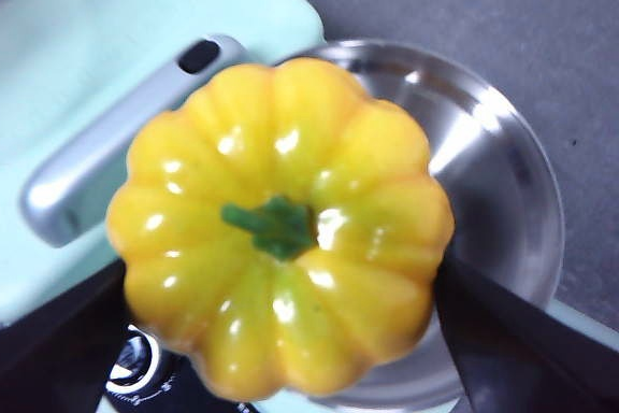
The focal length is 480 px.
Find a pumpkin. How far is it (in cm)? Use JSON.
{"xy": [279, 225], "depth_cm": 10.0}
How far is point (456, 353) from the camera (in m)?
0.107
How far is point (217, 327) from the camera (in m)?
0.099
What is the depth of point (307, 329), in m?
0.097
